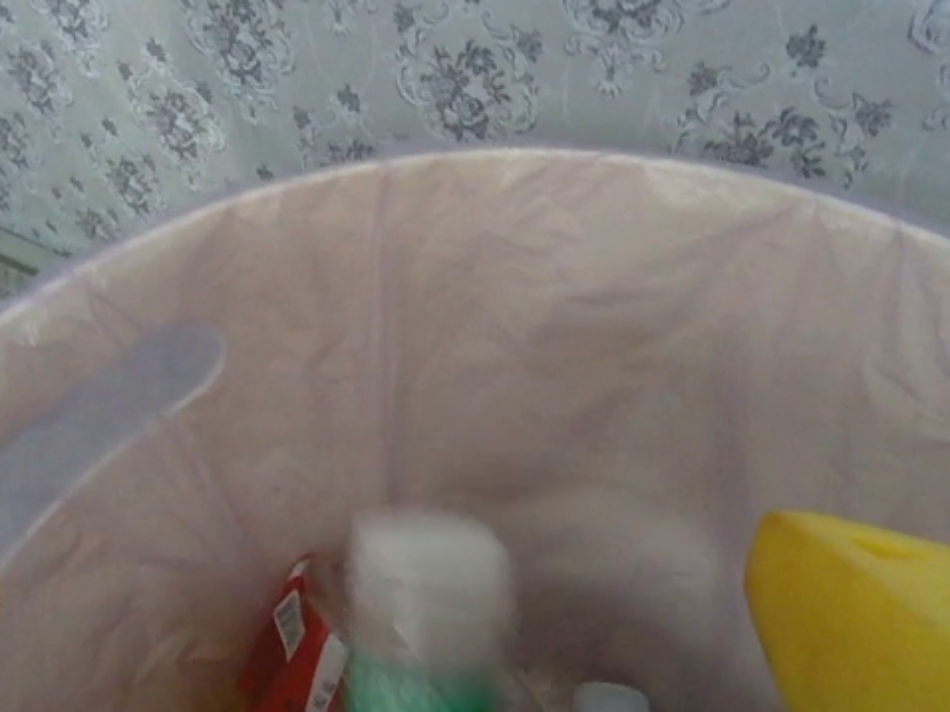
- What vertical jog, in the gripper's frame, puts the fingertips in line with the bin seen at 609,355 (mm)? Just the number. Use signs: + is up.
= -43
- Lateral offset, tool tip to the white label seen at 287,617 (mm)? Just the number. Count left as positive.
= 26
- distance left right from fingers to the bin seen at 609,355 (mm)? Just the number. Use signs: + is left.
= -68
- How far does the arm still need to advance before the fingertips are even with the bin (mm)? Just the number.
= 113
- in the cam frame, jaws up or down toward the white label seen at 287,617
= down
